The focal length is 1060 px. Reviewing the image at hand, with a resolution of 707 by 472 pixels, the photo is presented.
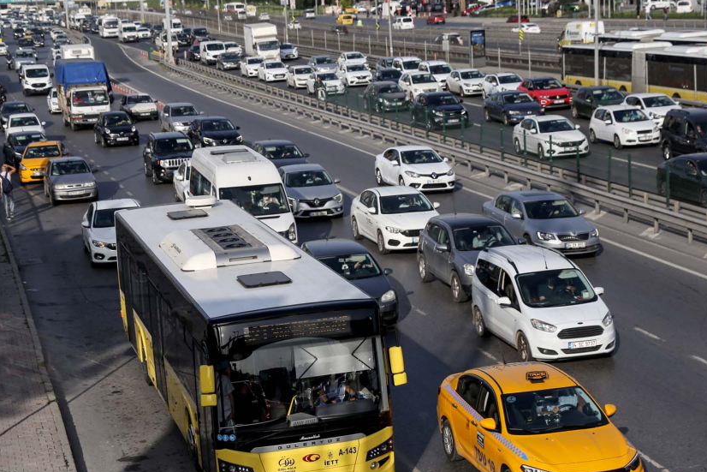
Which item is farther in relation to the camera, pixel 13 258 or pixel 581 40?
pixel 581 40

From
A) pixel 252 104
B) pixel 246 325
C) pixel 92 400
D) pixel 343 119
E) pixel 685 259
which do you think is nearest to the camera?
pixel 246 325

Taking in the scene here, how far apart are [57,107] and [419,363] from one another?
1733 inches

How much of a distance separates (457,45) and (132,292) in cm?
6177

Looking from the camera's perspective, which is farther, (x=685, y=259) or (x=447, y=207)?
(x=447, y=207)

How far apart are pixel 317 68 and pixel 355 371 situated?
5572 cm

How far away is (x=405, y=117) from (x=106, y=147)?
12.9m

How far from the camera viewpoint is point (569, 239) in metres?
23.7

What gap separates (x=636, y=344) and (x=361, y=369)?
787 cm

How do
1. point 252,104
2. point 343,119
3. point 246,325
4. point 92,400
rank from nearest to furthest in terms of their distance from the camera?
point 246,325 < point 92,400 < point 343,119 < point 252,104

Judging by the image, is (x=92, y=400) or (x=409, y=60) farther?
(x=409, y=60)

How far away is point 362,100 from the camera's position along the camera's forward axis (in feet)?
154

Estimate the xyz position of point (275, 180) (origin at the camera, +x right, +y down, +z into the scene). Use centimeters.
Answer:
(-187, -133, 2542)

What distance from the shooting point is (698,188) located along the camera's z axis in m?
26.0

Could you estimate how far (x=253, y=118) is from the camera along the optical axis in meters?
52.3

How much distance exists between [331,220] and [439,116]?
41.5 feet

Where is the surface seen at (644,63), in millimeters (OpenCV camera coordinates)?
(13009, -7701, 47857)

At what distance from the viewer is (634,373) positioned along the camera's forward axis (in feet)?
54.3

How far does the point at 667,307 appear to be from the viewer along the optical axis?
20.1 meters

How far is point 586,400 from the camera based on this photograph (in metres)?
12.4

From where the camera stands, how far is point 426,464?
44.2ft

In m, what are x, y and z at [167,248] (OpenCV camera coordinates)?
(-2.55, 0.18, 14.54)

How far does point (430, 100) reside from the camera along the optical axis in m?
44.7
